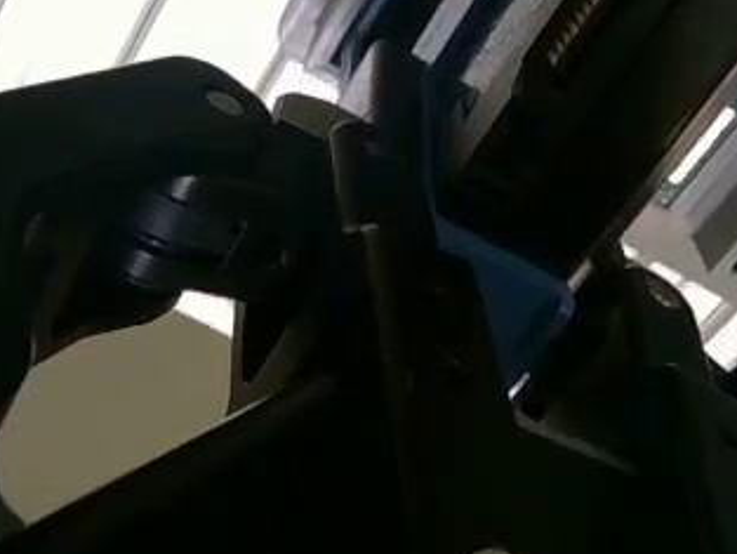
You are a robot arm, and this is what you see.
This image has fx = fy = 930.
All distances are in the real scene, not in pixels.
Q1. What is the direct line distance between point [151, 279] and point [455, 486]?
A1. Somewhere around 45 mm.

Q2. Guess how far point [220, 255] is from the lens.
A2. 104 mm from the camera.

Q3. Estimate depth: point [669, 137].
A3. Somewhere near 118 mm.

